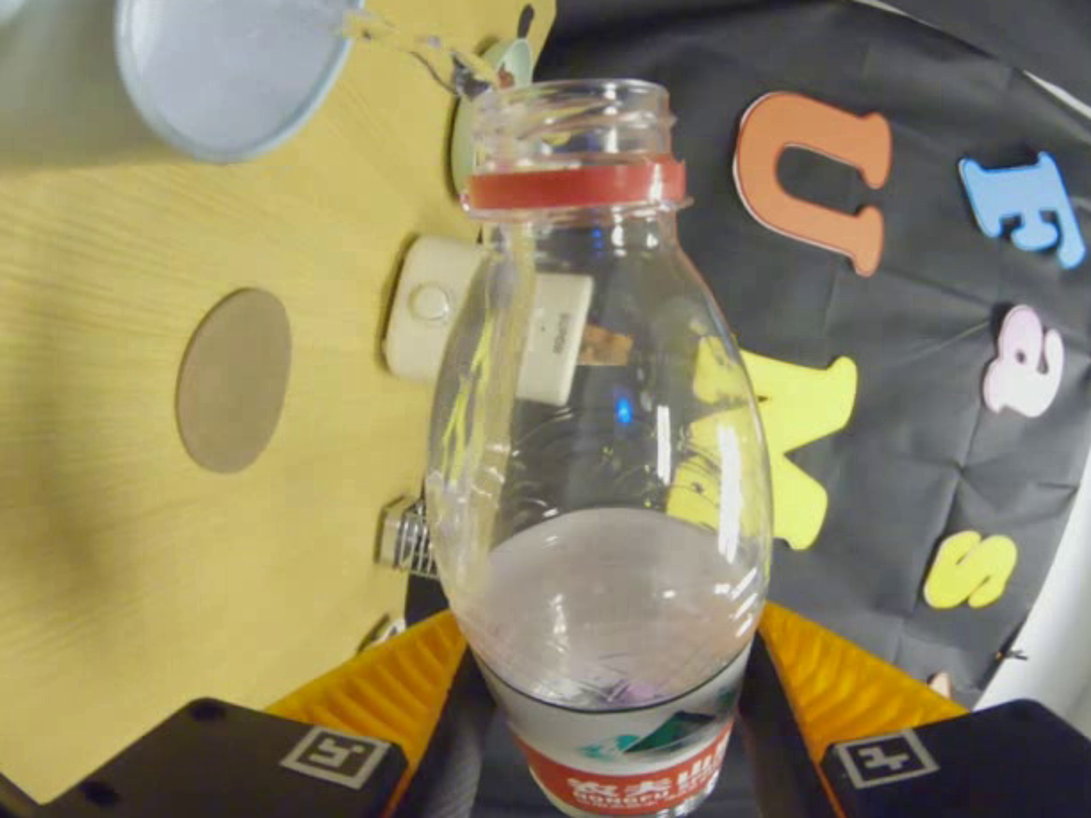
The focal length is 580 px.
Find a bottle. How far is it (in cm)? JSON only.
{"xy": [594, 496], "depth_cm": 8.4}
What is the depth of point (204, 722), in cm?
6.0
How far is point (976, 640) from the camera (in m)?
1.049
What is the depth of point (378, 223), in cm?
39.1
